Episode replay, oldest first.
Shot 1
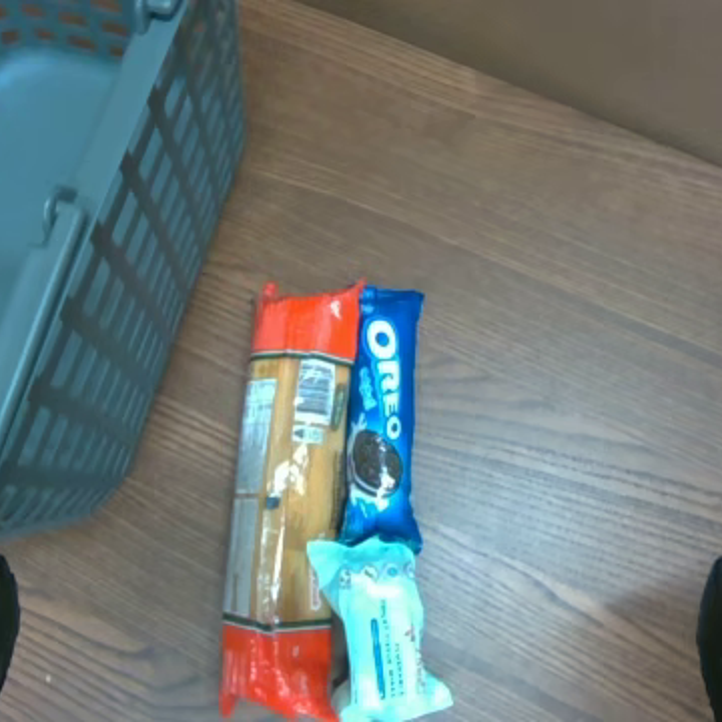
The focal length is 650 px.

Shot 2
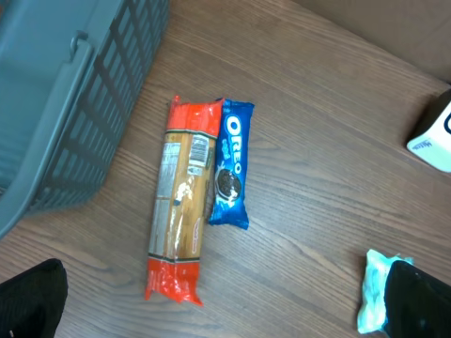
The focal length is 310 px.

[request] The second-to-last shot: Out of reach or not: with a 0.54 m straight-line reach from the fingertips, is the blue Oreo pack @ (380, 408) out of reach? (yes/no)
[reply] No.
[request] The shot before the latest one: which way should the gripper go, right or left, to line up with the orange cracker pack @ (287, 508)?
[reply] left
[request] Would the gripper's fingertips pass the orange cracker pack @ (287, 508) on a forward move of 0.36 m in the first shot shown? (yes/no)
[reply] Yes.
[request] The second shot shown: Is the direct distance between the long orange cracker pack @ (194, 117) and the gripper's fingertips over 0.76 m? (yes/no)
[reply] No.
